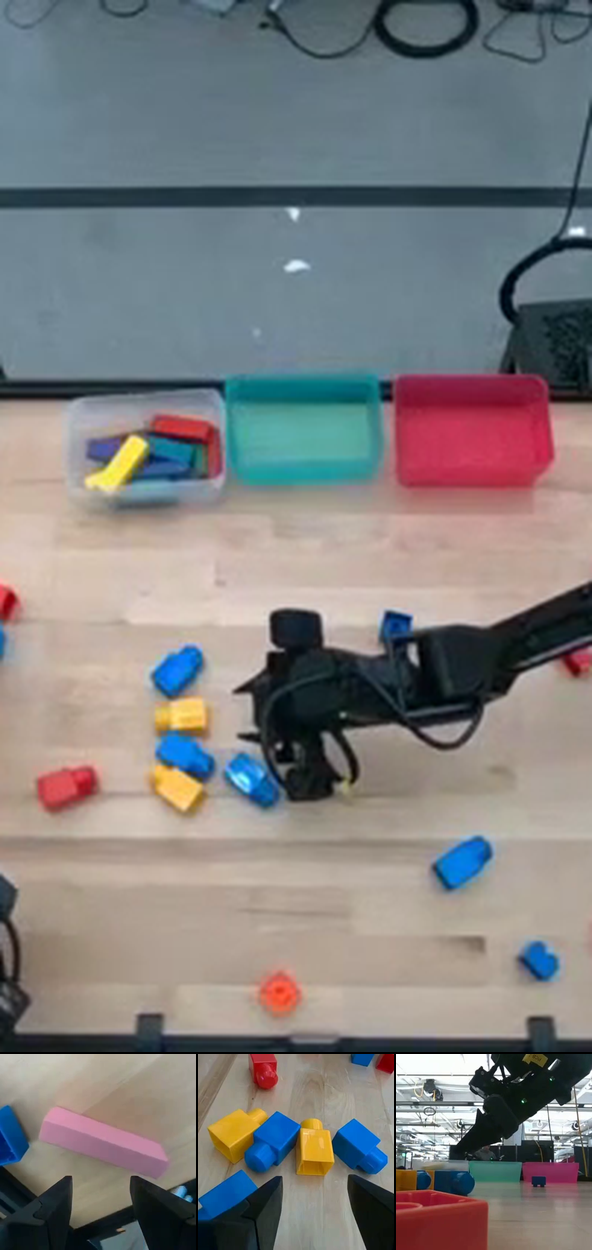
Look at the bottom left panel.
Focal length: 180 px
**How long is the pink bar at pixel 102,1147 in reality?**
3.0 inches

